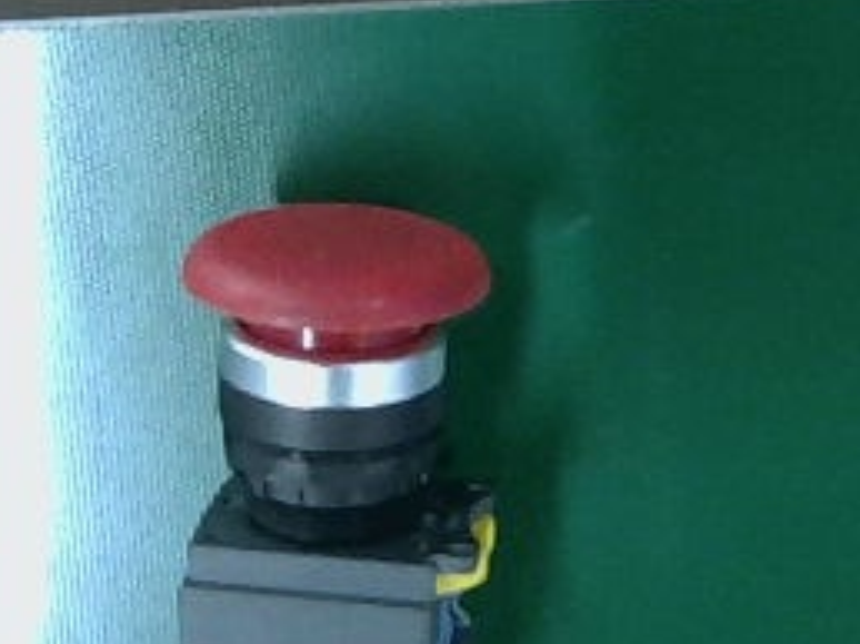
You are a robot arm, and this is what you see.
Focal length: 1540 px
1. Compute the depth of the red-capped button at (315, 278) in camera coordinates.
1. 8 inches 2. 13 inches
1
